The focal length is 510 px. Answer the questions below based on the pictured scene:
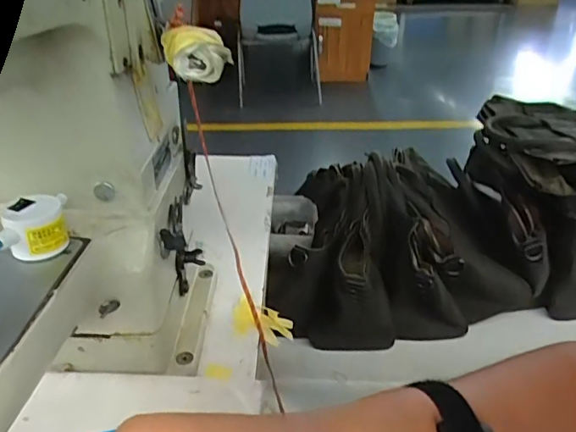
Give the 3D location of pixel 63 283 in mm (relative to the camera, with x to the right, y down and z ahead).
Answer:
(-139, 42, 315)

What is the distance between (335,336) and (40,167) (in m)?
0.50

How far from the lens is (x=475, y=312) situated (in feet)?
2.45

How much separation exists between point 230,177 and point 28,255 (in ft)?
1.37

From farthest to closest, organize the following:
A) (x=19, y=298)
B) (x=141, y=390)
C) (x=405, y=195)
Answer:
(x=405, y=195)
(x=141, y=390)
(x=19, y=298)

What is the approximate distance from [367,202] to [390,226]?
0.06 meters

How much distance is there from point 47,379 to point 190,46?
289 mm

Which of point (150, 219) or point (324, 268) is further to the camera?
point (324, 268)

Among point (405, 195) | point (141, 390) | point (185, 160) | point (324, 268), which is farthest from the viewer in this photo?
point (405, 195)

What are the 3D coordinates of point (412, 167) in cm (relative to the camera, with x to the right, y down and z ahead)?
(20.4, -8.0, 83.4)

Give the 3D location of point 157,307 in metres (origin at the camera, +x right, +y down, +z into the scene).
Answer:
(-0.105, 0.074, 0.409)

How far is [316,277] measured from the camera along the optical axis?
0.66 meters

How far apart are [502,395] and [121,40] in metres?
0.33

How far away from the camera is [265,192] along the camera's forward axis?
0.72 m

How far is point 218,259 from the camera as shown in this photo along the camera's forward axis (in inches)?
23.77

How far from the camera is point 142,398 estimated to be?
0.39 metres

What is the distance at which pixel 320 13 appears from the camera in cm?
269.6

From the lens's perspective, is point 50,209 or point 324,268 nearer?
point 50,209

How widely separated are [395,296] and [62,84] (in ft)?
1.63

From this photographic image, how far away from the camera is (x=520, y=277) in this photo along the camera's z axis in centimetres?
72.3

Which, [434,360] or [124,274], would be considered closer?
[124,274]

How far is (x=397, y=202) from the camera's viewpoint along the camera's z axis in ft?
2.29

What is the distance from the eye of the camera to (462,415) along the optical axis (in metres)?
0.27
